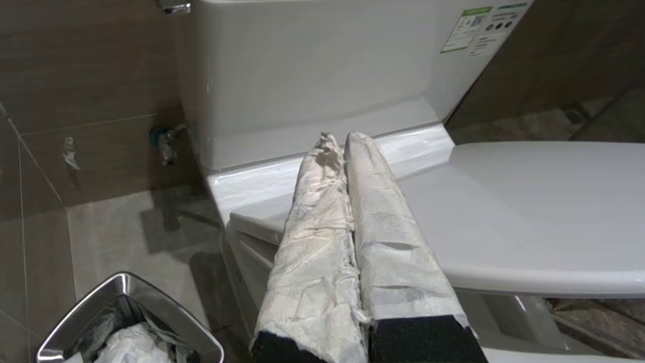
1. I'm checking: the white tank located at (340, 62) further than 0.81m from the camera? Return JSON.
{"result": false}
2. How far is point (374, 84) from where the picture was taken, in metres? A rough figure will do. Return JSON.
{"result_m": 0.55}
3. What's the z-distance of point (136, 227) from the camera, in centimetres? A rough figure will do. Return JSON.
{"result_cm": 100}
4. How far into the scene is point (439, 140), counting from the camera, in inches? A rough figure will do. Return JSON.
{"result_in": 28}
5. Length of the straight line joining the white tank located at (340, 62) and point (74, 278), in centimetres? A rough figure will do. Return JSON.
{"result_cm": 79}
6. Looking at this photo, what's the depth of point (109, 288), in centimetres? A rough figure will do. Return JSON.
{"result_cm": 63}
